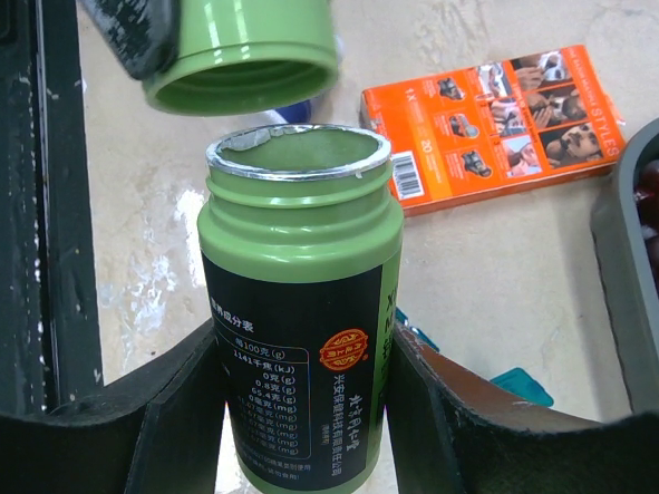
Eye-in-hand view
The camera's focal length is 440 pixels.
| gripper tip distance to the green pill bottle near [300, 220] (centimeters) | 7 |
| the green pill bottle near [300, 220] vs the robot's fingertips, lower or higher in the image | higher |
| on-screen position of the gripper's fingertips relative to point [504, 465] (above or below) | above |
